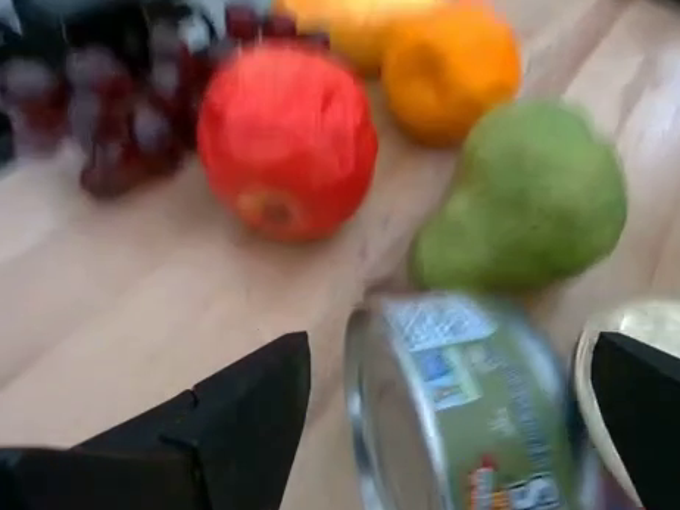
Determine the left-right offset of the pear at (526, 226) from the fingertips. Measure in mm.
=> right: 34
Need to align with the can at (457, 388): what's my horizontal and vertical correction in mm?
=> right: 2, down: 14
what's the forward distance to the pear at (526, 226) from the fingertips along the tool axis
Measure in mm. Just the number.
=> 75
